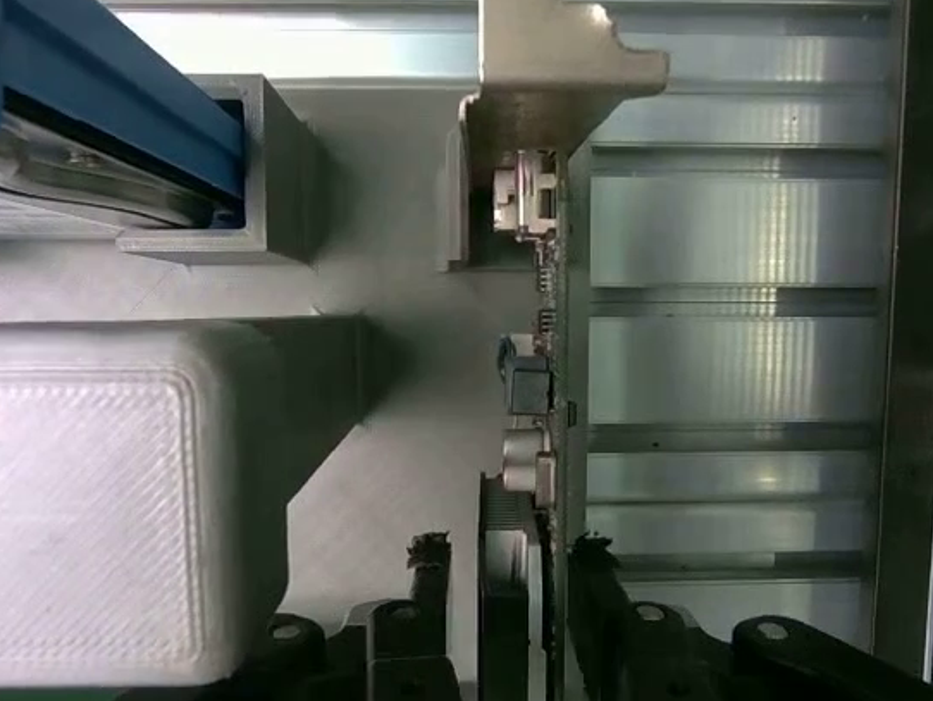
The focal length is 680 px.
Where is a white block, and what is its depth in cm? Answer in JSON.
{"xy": [80, 495], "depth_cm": 5.0}
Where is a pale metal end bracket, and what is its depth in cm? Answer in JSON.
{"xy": [553, 47], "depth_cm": 6.8}
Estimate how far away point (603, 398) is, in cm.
19.8
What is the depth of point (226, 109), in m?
0.149
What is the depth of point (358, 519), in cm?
19.5
